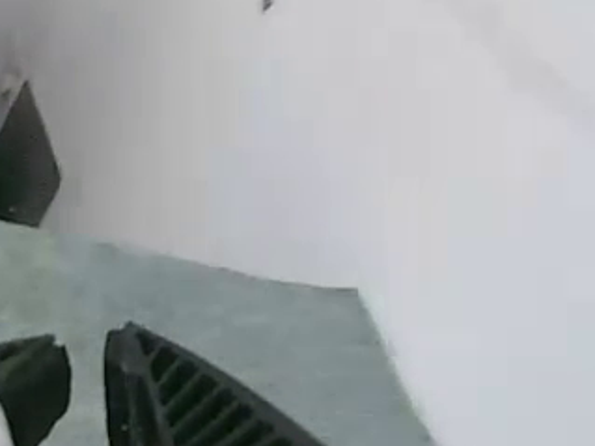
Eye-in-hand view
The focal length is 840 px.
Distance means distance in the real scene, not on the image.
So how far is pixel (280, 366) from pixel (373, 424)? Tell me briefly.

Somewhere around 6.7 cm.

What's the z-distance of pixel (280, 366) from the camera? Tell me briefly.

52.3 cm or so.

Given pixel (196, 71) and pixel (362, 234), return the one farther from the camera. Tell me briefly.

The more distant is pixel (196, 71).

In the actual world, pixel (459, 282) is how far from pixel (196, 71)? Tell me briefly.

35.1 cm or so.

Estimate the distance from the camera to pixel (459, 282). Tell me briefly.

Somewhere near 54.1 cm.

how far is it pixel (442, 247) to pixel (347, 430)
Tell me briefly.

Roughly 13.0 cm.

How far off is pixel (347, 430) from whoever took this picture? Tell me briefly.

Maybe 51.3 cm.

